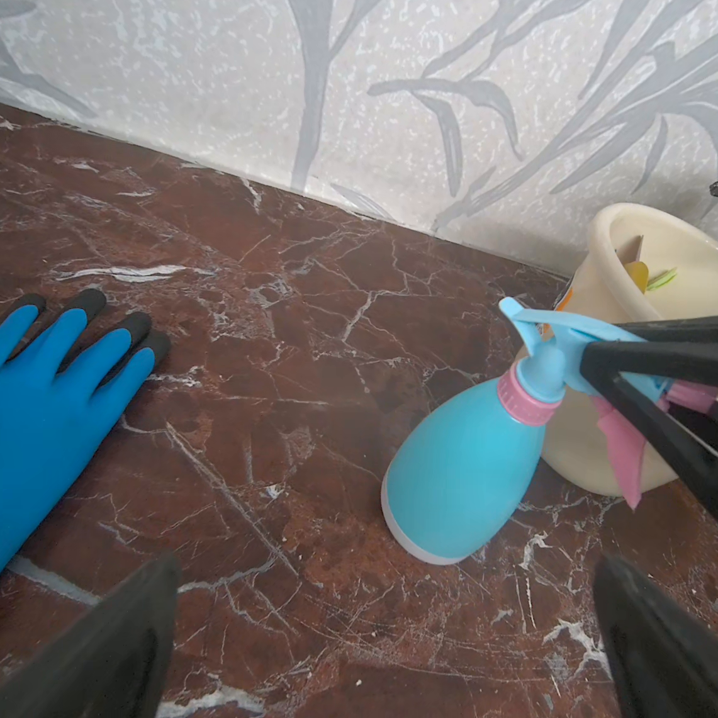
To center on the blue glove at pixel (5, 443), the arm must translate left.
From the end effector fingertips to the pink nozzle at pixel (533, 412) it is 14.2 centimetres.
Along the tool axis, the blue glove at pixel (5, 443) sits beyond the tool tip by 13.4 centimetres.
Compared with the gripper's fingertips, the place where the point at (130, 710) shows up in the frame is lower.
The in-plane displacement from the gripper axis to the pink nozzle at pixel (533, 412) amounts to 7.6 centimetres to the right and 3.9 centimetres down.
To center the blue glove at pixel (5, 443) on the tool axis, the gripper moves 22.1 centimetres to the left and 7.5 centimetres down.
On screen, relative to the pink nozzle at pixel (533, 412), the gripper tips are lower.
